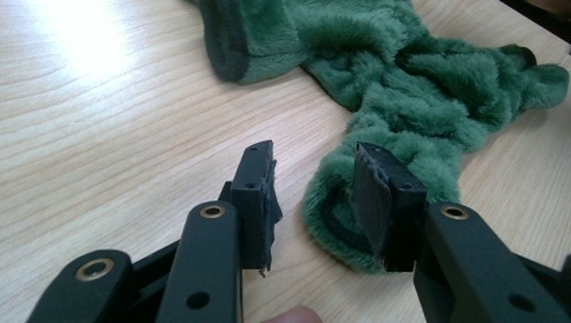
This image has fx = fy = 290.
Q1. Estimate the distance from the camera to the surface at column 467, row 89.
A1. 17.0 cm

Q2. Estimate the distance from the camera to the surface at column 143, row 240.
A2. 10.4 cm

Q3. Estimate the distance from the camera to the surface at column 80, row 94.
A3. 13.1 cm

Q4. Estimate the distance from the camera to the surface at column 10, row 104.
A4. 12.0 cm

Q5. Estimate the distance from the camera to the surface at column 349, row 65.
A5. 18.3 cm

Q6. Estimate the distance from the camera to the surface at column 500, row 241.
A6. 6.1 cm

